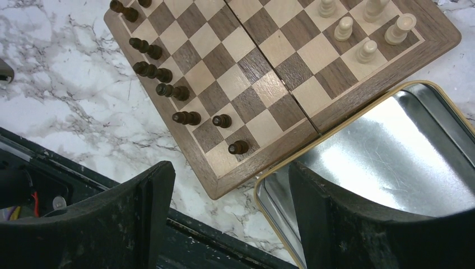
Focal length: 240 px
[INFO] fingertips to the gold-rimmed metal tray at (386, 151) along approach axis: 6.3 cm
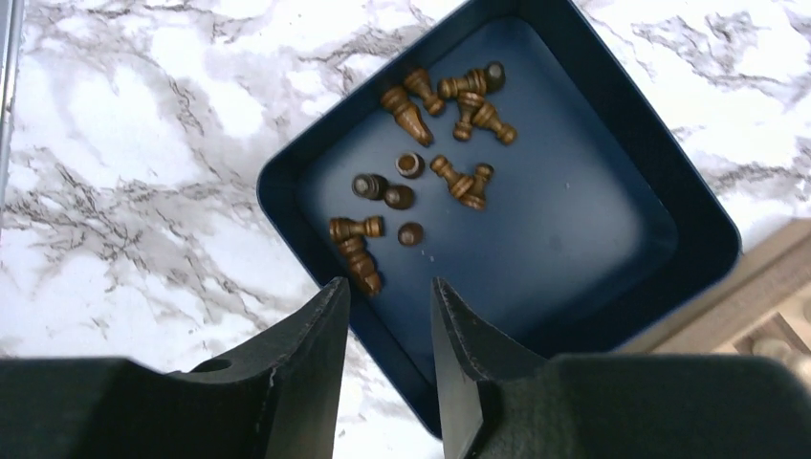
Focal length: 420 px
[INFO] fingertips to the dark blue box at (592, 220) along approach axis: 8.8 cm
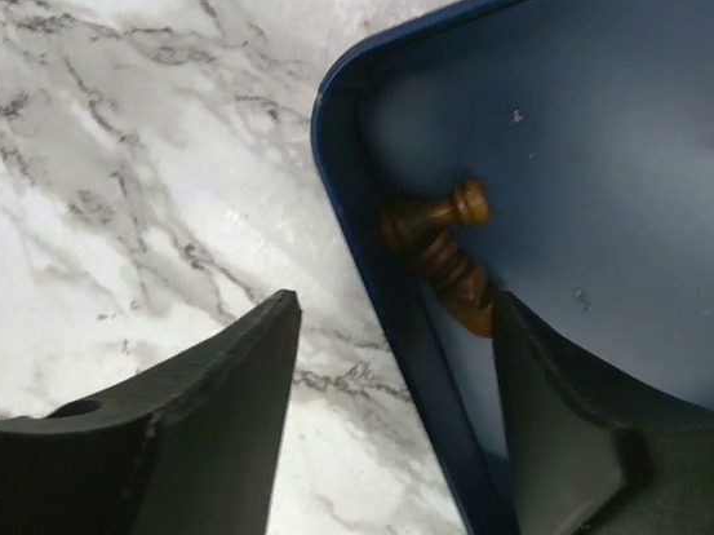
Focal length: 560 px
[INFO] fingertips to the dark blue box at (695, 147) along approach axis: 4.3 cm
